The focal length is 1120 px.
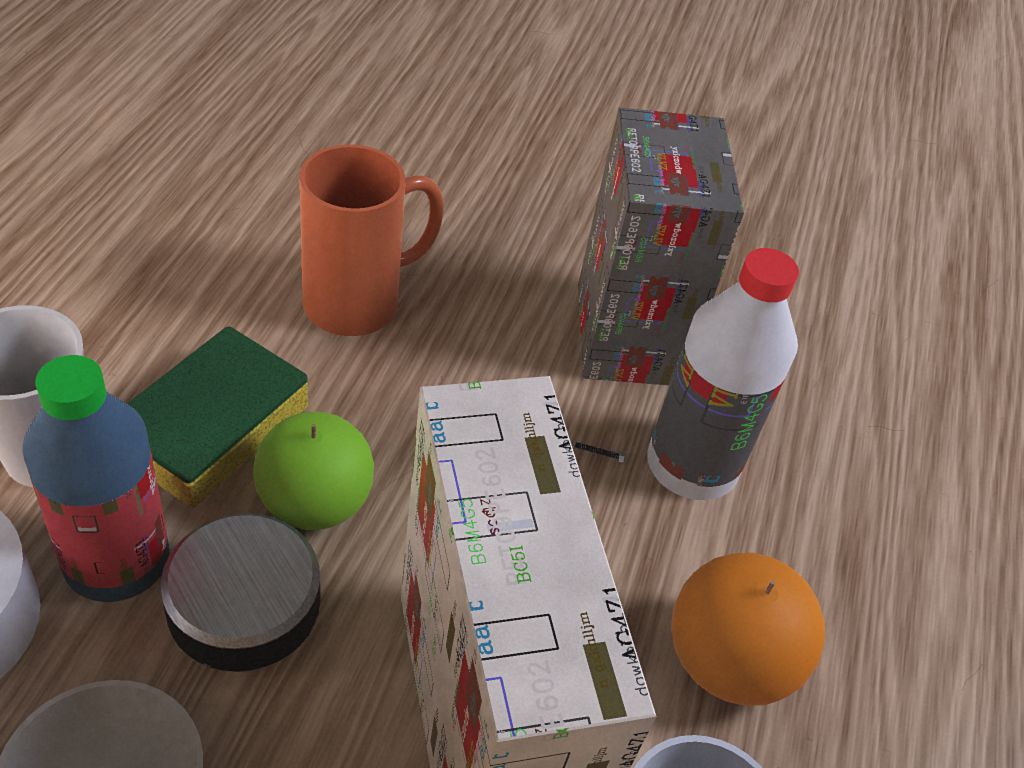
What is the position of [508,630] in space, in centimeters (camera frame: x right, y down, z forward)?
(-0.1, 9.6, 43.7)

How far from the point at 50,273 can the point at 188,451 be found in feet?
0.709

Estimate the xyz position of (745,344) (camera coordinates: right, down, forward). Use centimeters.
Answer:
(13.1, -2.2, 63.0)

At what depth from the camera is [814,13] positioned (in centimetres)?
116.0

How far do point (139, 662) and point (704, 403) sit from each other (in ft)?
1.147

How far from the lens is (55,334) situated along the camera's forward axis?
650 mm

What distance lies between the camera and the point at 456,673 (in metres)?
0.482

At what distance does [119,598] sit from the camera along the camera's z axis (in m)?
0.630

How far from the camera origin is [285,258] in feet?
2.719

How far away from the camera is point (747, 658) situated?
586mm

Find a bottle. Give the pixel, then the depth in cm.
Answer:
(95, 483), 55.1 cm

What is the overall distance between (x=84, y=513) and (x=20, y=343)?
145 millimetres

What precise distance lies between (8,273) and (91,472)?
0.995ft

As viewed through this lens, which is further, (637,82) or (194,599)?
(637,82)

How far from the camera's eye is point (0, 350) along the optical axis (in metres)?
0.651

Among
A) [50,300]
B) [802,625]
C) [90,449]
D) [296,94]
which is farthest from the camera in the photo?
[296,94]

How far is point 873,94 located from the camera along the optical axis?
1.073 meters

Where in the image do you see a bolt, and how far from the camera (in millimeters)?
(602, 451), 739 millimeters

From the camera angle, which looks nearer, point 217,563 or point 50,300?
point 217,563
